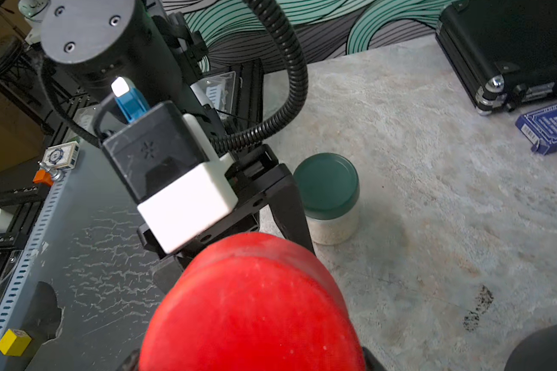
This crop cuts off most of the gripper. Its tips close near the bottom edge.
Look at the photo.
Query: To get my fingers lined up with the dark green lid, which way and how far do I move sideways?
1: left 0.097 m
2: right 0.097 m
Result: 2
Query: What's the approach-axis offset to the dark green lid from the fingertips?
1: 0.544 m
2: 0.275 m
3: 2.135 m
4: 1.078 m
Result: 2
